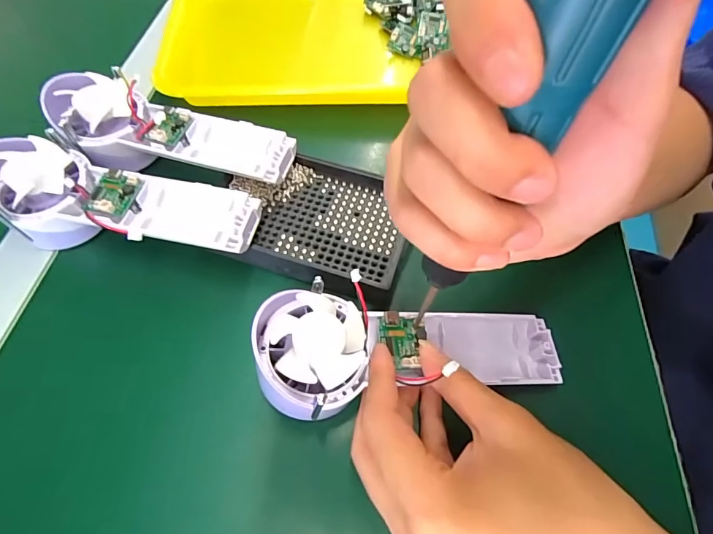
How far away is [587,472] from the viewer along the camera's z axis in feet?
0.539

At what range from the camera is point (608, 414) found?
0.253 metres

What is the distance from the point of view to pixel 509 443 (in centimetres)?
16.8

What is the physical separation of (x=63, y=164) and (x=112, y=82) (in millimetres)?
73

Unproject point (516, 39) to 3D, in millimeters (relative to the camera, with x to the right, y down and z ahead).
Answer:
(39, -55, 98)

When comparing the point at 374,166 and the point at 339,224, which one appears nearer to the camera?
the point at 339,224

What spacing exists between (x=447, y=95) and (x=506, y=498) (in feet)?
0.469

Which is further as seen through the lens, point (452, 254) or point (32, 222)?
point (32, 222)

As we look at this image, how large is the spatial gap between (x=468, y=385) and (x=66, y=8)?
2.792 ft

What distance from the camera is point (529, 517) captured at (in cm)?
14.8

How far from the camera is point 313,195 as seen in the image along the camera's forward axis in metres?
0.295

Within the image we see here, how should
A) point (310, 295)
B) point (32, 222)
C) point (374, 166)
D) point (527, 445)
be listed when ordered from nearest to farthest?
1. point (527, 445)
2. point (310, 295)
3. point (32, 222)
4. point (374, 166)

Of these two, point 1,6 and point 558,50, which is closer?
point 558,50

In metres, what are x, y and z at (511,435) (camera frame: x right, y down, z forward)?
(0.065, 0.072, 0.171)

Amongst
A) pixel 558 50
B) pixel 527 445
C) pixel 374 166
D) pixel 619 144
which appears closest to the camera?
pixel 558 50

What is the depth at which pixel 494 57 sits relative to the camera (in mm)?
101

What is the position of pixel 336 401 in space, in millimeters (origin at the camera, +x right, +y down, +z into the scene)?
(-10, 68, 205)

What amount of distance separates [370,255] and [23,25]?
74.5 cm

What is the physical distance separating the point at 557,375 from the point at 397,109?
25.6cm

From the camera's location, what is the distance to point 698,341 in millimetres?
269

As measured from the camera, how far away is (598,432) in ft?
0.815

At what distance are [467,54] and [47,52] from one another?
84.3cm

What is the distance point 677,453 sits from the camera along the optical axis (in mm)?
233
